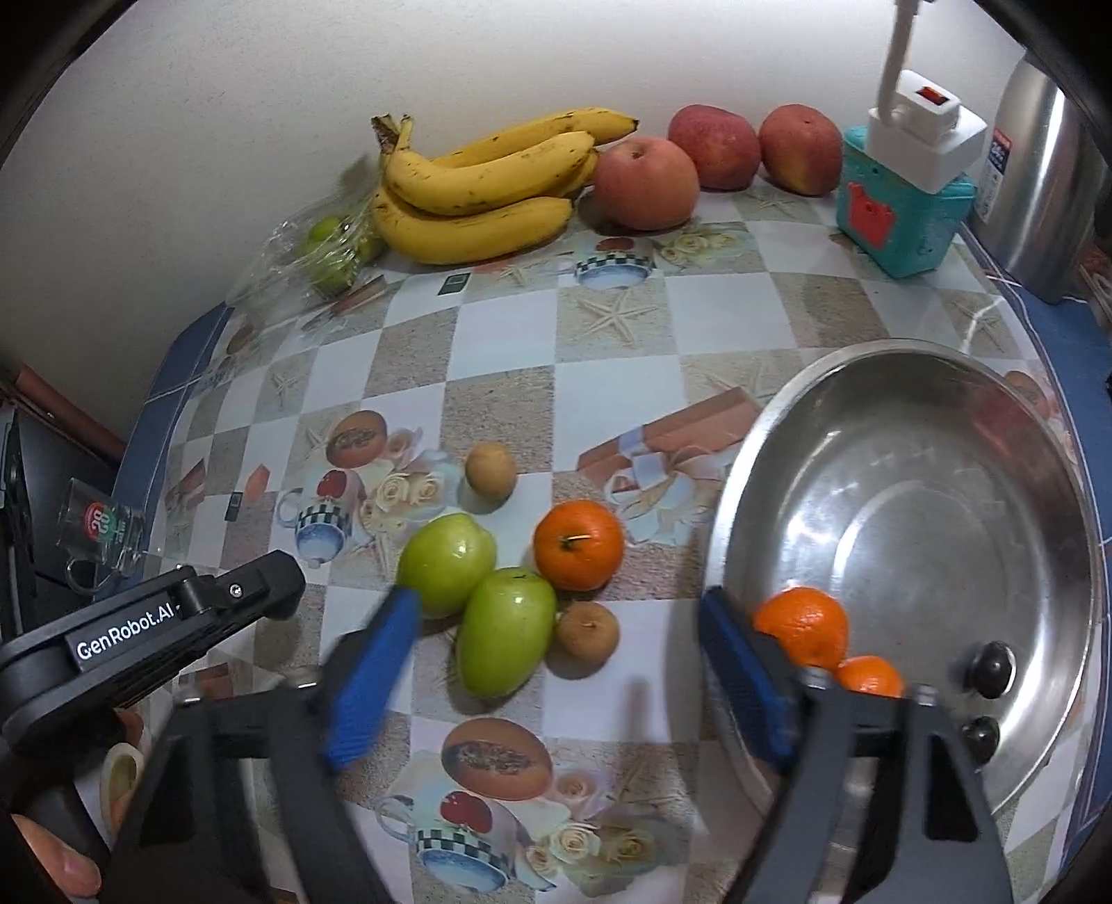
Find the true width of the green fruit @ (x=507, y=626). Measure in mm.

34 mm

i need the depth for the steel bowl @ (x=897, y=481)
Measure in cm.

That's 15.6 cm.

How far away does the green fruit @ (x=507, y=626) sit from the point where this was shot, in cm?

15.2 cm or so.

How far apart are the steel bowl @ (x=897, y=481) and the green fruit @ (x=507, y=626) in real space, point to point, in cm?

roughly 19.0 cm

